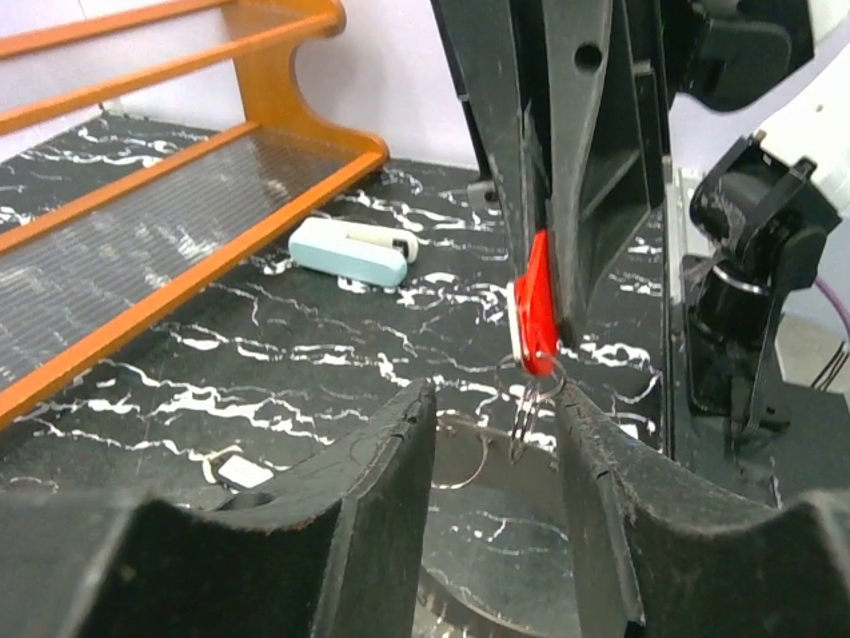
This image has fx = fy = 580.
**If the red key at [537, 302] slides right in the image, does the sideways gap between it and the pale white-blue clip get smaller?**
no

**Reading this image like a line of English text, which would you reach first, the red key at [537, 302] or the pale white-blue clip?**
the pale white-blue clip

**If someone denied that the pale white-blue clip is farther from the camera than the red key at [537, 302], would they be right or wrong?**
wrong

